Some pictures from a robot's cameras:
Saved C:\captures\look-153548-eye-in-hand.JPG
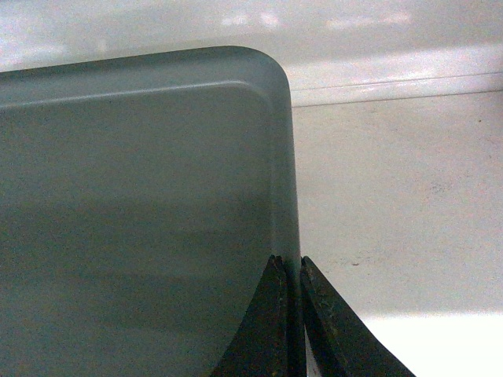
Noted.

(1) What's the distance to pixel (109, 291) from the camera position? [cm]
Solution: 11.1 cm
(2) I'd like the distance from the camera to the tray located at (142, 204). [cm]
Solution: 12.8 cm
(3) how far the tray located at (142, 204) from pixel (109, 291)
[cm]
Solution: 3.5 cm
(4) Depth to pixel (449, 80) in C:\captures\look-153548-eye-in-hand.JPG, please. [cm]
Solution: 30.3 cm
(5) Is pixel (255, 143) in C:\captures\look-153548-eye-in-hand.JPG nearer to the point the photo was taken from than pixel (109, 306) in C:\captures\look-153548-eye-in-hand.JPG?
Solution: nope
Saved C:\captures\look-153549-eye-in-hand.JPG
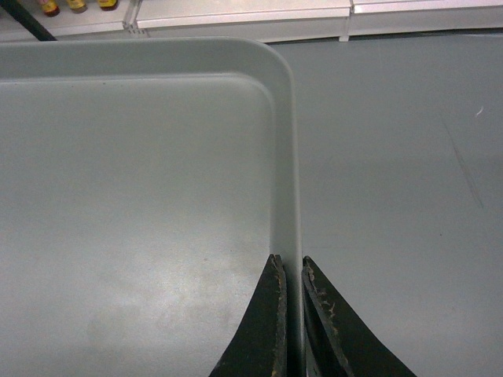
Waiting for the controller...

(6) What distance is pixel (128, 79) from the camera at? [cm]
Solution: 15.2 cm
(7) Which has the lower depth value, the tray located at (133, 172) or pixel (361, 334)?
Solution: pixel (361, 334)
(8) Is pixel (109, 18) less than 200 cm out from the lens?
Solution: yep
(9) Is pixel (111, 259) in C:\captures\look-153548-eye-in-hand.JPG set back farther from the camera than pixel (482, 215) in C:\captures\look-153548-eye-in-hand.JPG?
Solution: nope
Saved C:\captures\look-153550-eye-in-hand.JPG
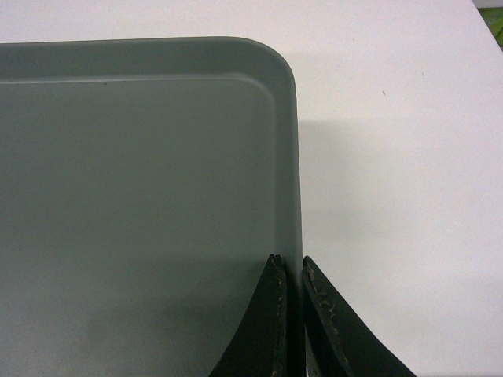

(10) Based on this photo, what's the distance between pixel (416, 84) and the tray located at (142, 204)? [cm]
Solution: 23.5 cm
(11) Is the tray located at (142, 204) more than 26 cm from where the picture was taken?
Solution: nope
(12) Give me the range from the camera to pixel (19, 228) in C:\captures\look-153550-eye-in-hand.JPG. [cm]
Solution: 11.8 cm
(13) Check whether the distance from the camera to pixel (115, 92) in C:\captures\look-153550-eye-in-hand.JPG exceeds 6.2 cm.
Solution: yep
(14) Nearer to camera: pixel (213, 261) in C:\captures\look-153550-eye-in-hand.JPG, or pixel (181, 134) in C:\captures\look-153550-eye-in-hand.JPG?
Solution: pixel (213, 261) in C:\captures\look-153550-eye-in-hand.JPG
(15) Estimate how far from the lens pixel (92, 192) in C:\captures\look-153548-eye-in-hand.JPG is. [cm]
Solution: 13.6 cm
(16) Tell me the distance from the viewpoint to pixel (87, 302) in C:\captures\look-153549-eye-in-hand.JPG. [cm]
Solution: 10.3 cm
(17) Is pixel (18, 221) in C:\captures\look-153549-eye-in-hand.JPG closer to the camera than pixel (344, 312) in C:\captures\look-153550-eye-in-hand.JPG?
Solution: nope
